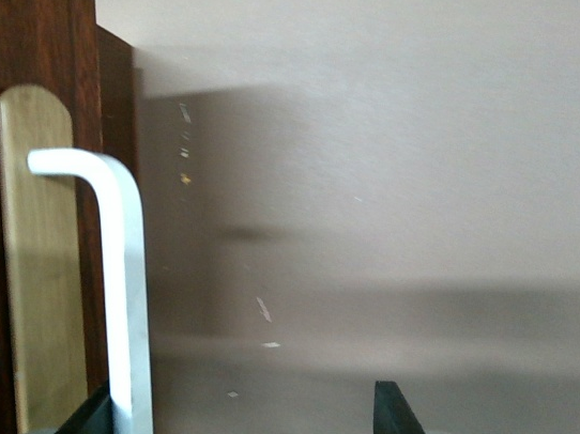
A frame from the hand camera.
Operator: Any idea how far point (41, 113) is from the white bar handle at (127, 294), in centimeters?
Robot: Just about 7.4 cm.
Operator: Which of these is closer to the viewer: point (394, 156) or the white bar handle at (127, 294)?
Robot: It's the white bar handle at (127, 294).
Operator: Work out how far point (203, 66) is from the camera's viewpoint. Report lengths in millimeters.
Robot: Around 277 mm.
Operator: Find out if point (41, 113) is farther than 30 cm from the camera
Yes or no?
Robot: No
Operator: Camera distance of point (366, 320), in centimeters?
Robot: Depth: 26.0 cm.
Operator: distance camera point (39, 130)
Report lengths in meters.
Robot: It's about 0.143 m away.
